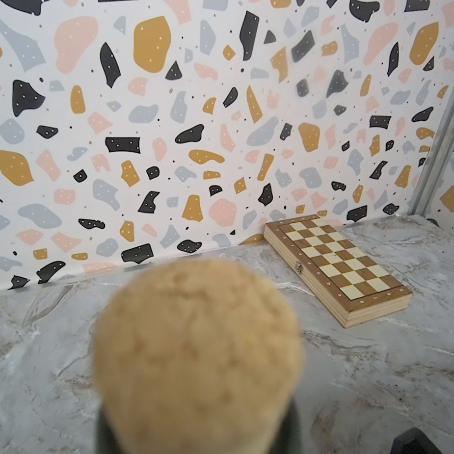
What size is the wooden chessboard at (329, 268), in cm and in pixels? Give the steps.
Actual size: about 24.3 cm
Endpoints: (274, 222), (384, 314)
Size in the image = sqrt((384 - 274)^2 + (314 - 222)^2) = 143 px
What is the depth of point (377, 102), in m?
0.63
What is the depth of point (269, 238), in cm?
64.4
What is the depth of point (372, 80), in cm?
60.4
